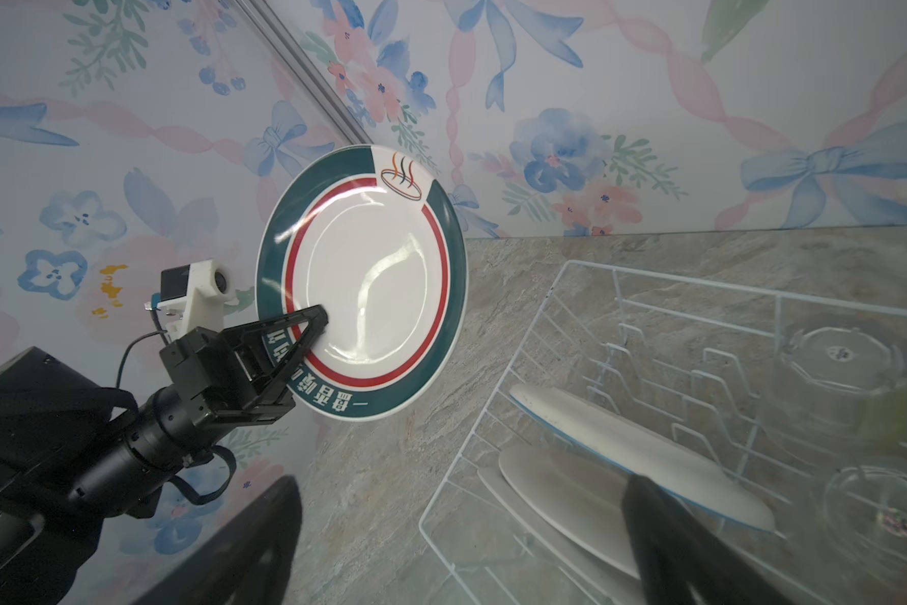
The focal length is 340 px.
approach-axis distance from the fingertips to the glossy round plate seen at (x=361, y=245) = 8.9 inches
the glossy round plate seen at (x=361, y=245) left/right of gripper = Left
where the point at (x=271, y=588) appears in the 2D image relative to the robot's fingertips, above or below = Below
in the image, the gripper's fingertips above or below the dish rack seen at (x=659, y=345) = Below
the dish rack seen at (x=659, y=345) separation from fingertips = 16.3 inches
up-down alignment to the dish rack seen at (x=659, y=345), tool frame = Down: 6.0 inches
